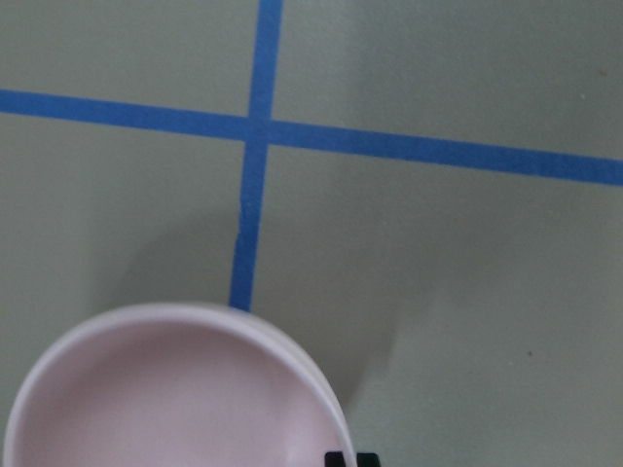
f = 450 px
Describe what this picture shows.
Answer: A pale pinkish round object with a raised rim, like a bowl or dish, is partly in view at the lower left, over a plain grey surface marked with crossing blue lines.
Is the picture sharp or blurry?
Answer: It is rather soft and blurry, especially around the nearest object.
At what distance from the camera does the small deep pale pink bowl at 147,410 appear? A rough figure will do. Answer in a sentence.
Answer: The depth of the small deep pale pink bowl at 147,410 is 19 cm.
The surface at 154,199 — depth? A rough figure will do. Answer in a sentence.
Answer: From where the picture was taken, the surface at 154,199 is about 20 cm away.
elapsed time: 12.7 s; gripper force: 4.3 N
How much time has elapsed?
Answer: 12.7 s
